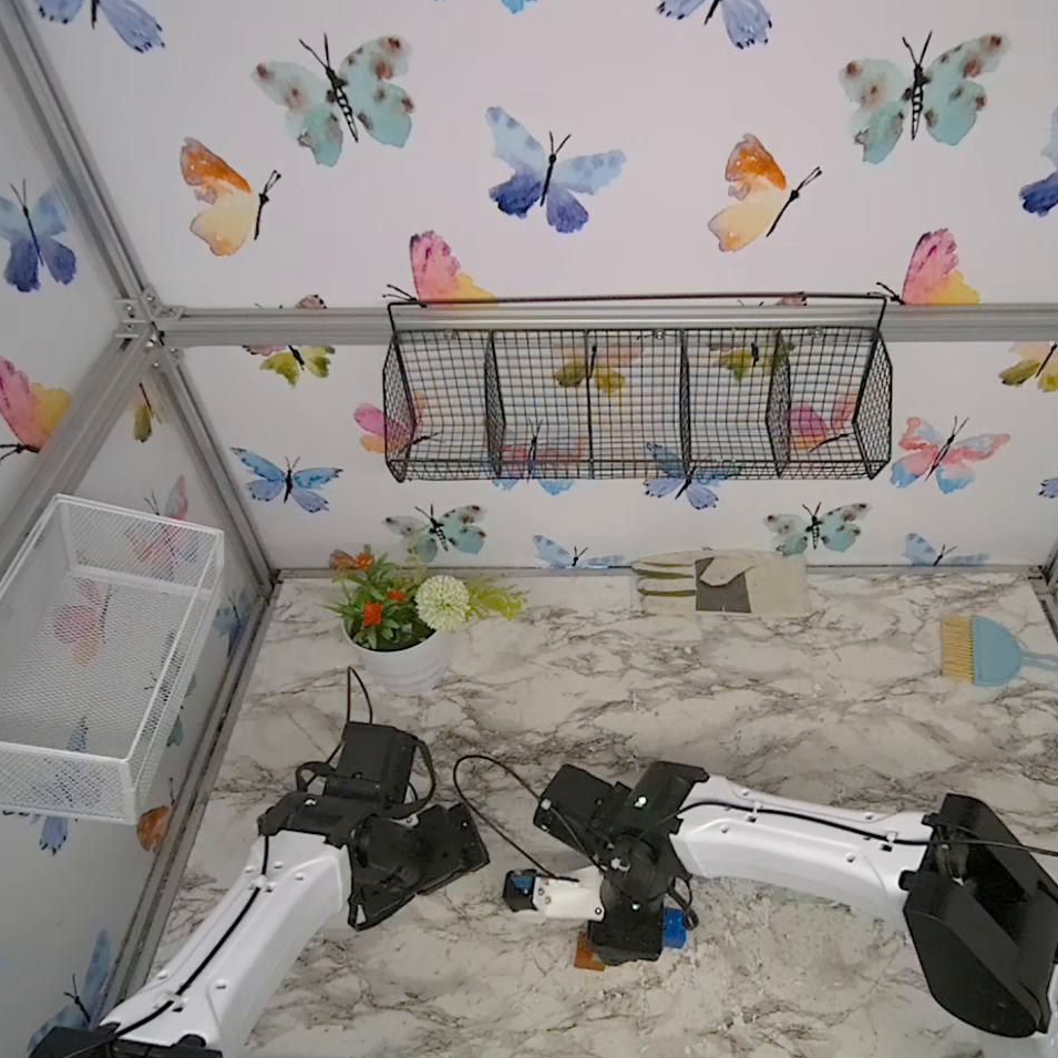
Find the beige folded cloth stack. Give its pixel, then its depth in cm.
(769, 583), 122.6 cm
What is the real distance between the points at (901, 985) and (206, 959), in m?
0.68
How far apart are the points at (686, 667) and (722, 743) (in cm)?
12.7
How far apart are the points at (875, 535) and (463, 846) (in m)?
0.78
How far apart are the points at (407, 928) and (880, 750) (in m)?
0.60
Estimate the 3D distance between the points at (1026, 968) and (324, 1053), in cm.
66.1
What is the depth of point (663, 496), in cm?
117.8
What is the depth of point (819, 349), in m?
0.96
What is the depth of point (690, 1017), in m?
0.84
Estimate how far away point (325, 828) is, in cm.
59.5
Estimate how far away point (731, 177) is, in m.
0.86
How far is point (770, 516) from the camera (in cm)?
121.4
